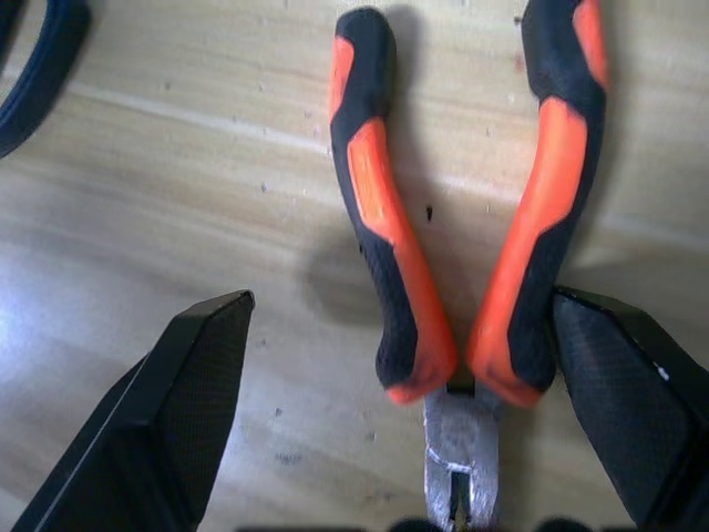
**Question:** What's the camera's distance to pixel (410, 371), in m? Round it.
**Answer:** 0.10 metres

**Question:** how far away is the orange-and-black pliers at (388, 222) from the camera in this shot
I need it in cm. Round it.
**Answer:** 10 centimetres

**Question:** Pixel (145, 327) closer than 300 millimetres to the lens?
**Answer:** Yep

